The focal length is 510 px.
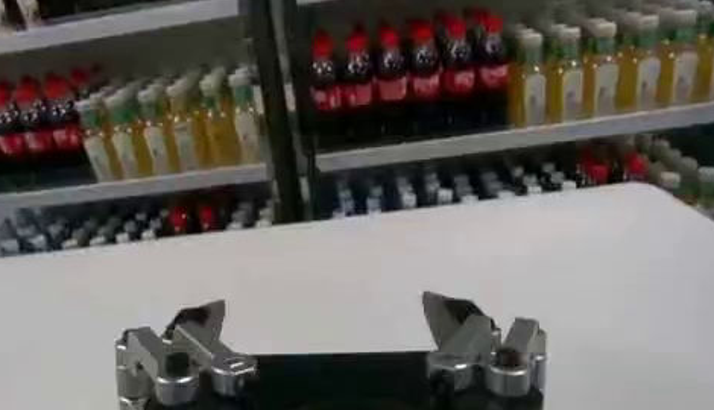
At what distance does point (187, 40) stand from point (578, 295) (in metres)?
1.218

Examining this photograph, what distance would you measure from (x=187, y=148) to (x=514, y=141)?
2.372 feet

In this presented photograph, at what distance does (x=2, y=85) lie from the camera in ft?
4.083

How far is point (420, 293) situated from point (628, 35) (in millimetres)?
878

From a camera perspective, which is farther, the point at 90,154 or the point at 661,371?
the point at 90,154

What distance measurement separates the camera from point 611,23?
1056mm

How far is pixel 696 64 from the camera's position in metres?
1.078

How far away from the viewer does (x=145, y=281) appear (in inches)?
21.52

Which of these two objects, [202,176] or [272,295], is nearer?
[272,295]

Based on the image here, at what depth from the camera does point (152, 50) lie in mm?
1338

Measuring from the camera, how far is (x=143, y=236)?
1201 millimetres

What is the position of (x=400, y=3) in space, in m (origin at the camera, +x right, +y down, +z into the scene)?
(0.107, -0.507, 1.280)

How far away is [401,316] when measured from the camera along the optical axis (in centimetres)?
44.4

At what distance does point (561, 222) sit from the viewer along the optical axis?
575 mm

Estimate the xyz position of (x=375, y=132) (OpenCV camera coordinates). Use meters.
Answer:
(0.040, -0.161, 1.137)

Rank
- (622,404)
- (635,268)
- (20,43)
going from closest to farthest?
(622,404), (635,268), (20,43)

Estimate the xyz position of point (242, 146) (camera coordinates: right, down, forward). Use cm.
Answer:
(-26.1, -13.2, 112.5)

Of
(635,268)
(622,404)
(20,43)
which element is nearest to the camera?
(622,404)

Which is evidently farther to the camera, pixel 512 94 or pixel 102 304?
pixel 512 94

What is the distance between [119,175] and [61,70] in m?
0.454

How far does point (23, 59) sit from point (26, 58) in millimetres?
12

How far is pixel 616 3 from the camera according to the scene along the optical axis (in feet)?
4.341

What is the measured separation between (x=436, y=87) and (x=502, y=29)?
8.22 inches
